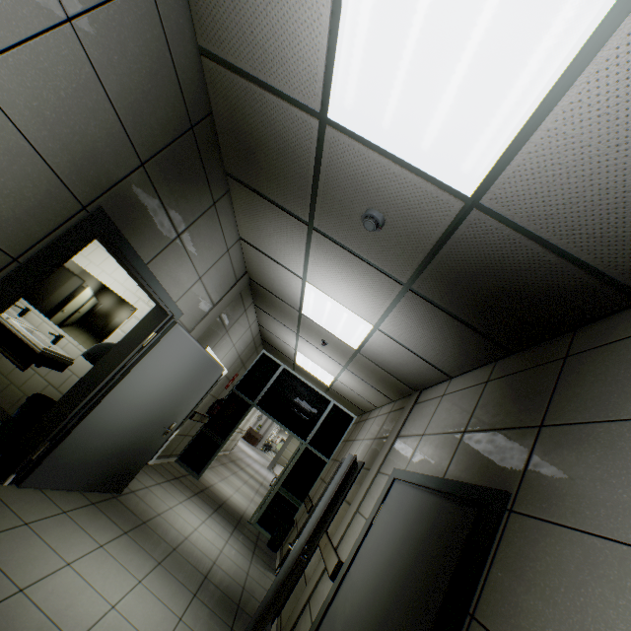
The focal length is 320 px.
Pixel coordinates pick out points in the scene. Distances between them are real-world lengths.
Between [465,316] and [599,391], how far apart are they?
107cm

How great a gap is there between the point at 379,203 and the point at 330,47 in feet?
2.91

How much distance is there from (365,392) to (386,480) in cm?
261

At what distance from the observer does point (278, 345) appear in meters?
7.09

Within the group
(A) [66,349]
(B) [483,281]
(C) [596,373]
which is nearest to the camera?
(C) [596,373]

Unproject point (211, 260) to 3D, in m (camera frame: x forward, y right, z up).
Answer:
(3.69, -1.22, 0.64)

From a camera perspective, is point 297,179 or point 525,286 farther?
point 297,179

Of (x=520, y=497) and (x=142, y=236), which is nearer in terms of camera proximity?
(x=520, y=497)

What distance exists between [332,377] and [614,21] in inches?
231

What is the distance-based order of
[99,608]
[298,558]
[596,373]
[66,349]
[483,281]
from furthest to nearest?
[66,349], [298,558], [99,608], [483,281], [596,373]

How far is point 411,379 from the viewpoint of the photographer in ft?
13.5

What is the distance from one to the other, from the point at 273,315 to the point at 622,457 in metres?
4.75

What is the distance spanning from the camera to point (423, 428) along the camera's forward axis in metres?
3.35

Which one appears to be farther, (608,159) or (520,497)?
(520,497)

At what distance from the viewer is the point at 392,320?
3252mm

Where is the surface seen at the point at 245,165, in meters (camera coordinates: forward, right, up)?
(2.69, -0.59, 1.28)

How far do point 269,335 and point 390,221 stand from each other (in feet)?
16.5

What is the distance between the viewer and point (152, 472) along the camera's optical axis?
565 cm

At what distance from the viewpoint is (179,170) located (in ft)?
8.23

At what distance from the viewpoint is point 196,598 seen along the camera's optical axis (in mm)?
3293

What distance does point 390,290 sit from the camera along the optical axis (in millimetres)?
2854

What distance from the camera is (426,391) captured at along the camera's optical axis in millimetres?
4043

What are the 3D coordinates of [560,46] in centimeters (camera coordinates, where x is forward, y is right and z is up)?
(111, 86, 94)
